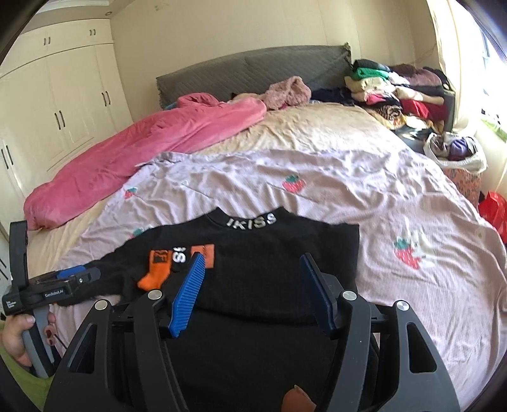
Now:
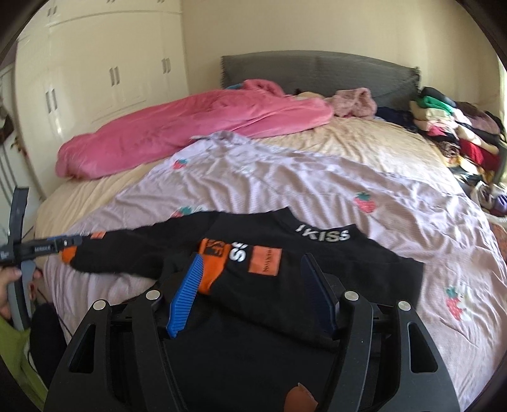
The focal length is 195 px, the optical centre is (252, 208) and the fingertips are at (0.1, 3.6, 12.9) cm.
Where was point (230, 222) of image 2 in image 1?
[171, 232]
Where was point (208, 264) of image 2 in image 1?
[158, 270]
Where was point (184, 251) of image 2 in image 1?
[138, 265]
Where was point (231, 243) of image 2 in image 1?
[172, 249]
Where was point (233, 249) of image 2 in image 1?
[174, 253]
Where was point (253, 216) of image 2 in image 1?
[189, 223]
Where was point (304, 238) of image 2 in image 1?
[235, 230]
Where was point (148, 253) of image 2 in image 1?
[111, 274]
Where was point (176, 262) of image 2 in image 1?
[133, 276]
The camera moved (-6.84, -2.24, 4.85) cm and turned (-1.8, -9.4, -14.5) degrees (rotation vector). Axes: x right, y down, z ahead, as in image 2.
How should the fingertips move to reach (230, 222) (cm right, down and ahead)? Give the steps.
Same point in image 1: (171, 232)
Lens distortion: too large to triangulate
Estimated depth: about 34.6 cm
Right of the camera = (x - centre x) * depth / focal length = (230 - 252) * 34.6 / 195 = -3.9 cm
Down from the camera = (y - centre y) * depth / focal length = (222 - 208) * 34.6 / 195 = 2.5 cm
Offset = (right, down, depth) - fingertips = (-3.9, 2.5, 34.6) - (0.1, 3.6, 12.9) = (-4.0, -1.1, 21.7) cm
Is that point where the fingertips would close? no
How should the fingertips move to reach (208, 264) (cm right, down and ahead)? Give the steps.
Same point in image 1: (158, 270)
Lens distortion: too large to triangulate
Estimated depth: about 27.3 cm
Right of the camera: about -6.4 cm
Down from the camera: about 8.2 cm
Offset = (right, down, depth) - fingertips = (-6.4, 8.2, 27.3) - (0.1, 3.6, 12.9) = (-6.5, 4.6, 14.4) cm
Is that point where the fingertips would close? no
